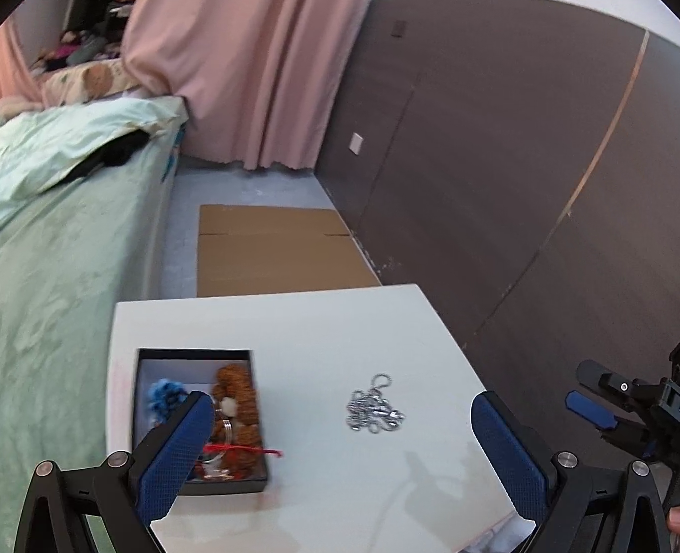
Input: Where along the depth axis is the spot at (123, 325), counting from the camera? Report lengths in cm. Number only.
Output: 28.8
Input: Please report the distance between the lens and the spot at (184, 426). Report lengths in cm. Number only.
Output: 7.8
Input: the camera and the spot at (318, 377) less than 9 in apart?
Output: no
